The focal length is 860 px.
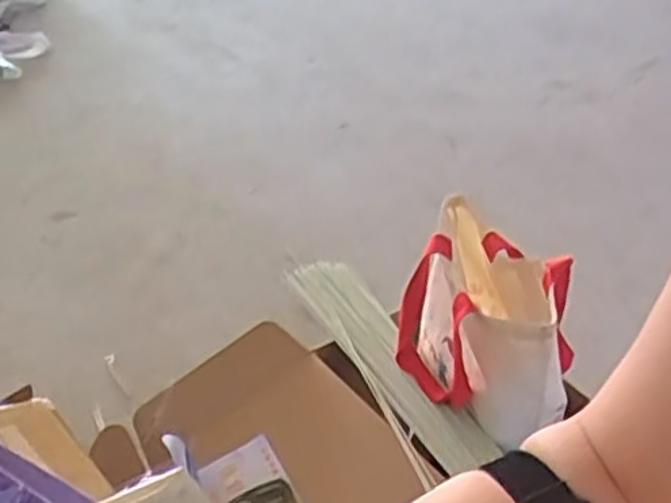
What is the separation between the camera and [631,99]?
2053mm

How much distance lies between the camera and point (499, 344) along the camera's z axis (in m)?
0.945

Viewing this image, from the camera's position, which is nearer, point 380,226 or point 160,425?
point 160,425

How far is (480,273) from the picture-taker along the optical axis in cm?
109.9

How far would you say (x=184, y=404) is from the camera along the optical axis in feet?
3.420

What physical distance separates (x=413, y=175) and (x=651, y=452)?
4.344ft

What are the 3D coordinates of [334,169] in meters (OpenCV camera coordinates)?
(-0.001, -0.150, 1.571)

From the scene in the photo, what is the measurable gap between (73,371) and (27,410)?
0.775 ft

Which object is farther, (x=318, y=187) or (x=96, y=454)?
(x=318, y=187)

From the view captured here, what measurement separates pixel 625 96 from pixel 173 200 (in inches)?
44.91

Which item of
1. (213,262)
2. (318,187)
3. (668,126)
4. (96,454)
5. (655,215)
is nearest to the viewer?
(96,454)

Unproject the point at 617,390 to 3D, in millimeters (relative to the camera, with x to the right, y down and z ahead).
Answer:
(112, 55, 343)

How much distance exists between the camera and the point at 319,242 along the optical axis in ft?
4.756

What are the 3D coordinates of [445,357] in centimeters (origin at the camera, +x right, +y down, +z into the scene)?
(13.7, 13.2, 107.0)

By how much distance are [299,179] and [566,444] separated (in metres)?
1.236

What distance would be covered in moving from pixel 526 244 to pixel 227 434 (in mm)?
773

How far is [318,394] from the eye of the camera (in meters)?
1.112

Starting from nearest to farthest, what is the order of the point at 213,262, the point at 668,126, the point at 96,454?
the point at 96,454
the point at 213,262
the point at 668,126

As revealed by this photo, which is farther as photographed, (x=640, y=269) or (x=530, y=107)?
(x=530, y=107)

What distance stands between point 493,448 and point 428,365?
5.26 inches

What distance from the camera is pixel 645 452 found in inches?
12.62

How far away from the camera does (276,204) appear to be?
148.4 centimetres

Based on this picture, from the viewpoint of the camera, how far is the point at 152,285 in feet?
4.240
